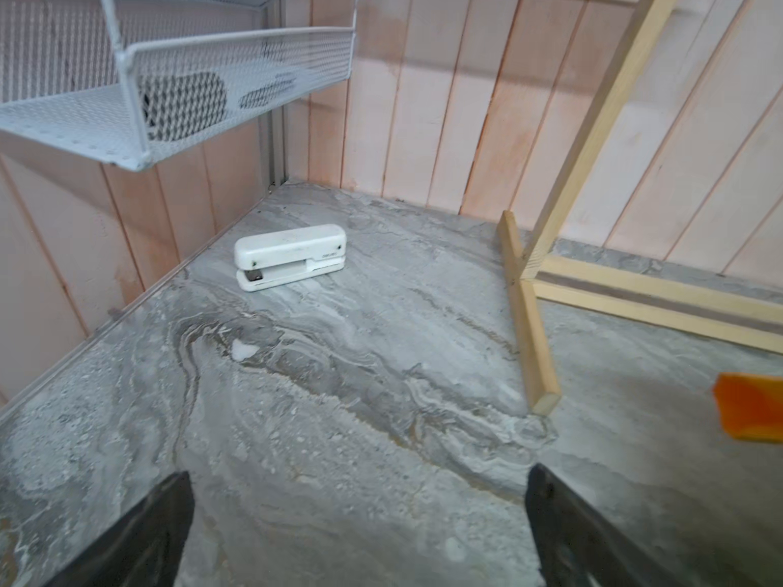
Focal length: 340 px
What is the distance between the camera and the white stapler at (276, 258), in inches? about 11.9in
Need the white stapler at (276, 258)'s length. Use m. about 0.100m
